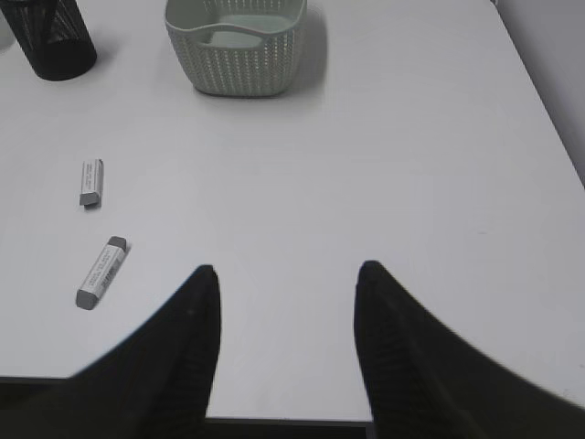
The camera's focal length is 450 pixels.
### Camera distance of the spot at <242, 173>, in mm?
461 millimetres

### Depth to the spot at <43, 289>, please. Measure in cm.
38.3 centimetres

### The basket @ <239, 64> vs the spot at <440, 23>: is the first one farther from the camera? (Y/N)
N

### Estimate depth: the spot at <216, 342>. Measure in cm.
11.1 centimetres

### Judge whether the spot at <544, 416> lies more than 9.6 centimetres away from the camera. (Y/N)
N

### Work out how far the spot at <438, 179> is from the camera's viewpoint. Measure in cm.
45.2 centimetres

